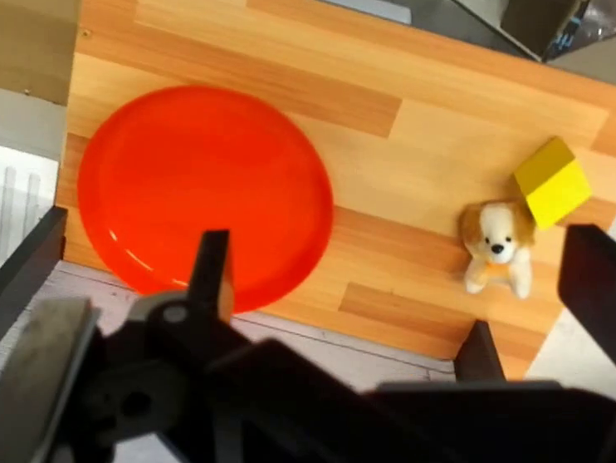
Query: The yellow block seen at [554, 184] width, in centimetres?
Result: 3.8 centimetres
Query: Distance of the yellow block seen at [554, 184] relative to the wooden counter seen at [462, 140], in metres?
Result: 0.066 metres
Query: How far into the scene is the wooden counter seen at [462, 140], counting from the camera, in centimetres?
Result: 42.3 centimetres
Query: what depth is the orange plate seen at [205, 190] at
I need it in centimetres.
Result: 45.4 centimetres
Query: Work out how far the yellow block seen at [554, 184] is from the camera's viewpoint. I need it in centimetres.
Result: 39.6 centimetres
